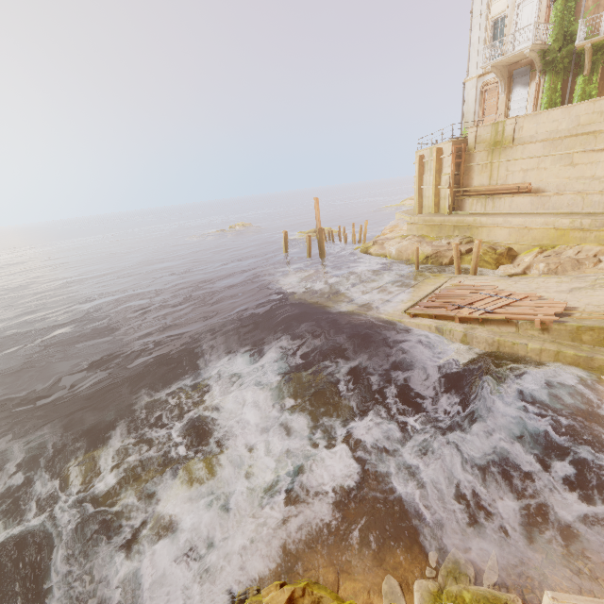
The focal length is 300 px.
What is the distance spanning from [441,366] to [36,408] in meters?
16.0

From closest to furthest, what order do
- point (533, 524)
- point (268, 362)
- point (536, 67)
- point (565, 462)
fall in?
1. point (533, 524)
2. point (565, 462)
3. point (268, 362)
4. point (536, 67)

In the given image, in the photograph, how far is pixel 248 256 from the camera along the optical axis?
36625 mm

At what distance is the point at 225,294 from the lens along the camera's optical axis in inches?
915

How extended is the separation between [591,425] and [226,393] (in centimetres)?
1055

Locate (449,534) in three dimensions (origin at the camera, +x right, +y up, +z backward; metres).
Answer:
(2.76, -4.35, -5.64)

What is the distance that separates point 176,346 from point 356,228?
123ft

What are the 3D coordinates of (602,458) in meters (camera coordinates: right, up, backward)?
(6.82, -3.55, -6.86)

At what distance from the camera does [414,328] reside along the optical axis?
1279 centimetres

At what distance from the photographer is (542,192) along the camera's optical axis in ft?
59.8

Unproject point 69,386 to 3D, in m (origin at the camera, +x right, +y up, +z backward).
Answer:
(-10.31, -3.75, -13.39)

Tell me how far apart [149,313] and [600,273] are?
24937mm

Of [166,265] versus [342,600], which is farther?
[166,265]

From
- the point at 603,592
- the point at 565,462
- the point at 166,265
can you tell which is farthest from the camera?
the point at 166,265

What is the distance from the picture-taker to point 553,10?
61.8 feet

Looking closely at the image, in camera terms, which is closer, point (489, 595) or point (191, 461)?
point (489, 595)

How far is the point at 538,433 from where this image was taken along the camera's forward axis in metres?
7.82

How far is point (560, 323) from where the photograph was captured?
9.62 meters

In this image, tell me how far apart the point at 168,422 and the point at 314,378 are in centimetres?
523

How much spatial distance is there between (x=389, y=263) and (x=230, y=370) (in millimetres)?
15913

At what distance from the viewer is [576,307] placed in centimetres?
1058

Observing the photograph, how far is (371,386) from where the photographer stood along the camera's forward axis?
10586 millimetres

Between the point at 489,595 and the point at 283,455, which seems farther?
the point at 283,455
